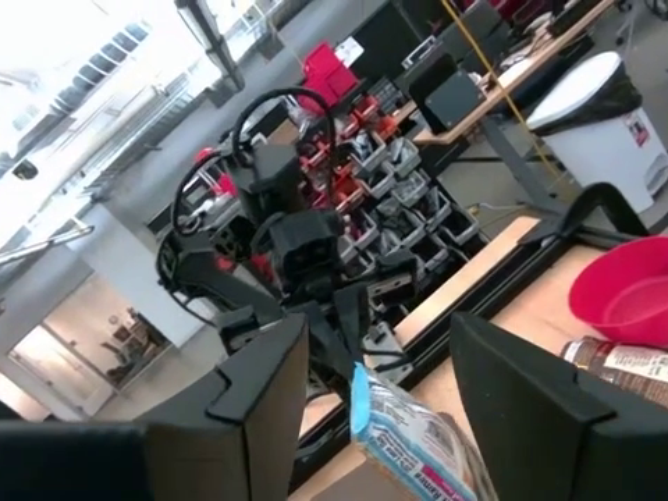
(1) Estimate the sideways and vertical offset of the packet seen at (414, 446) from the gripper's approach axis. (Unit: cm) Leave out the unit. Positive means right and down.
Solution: [+3.9, +15.8]
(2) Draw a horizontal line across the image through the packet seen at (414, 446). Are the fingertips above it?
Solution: yes
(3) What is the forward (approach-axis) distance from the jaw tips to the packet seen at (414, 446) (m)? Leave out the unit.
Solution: 0.127
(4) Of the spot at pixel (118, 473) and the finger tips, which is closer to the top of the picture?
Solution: the finger tips
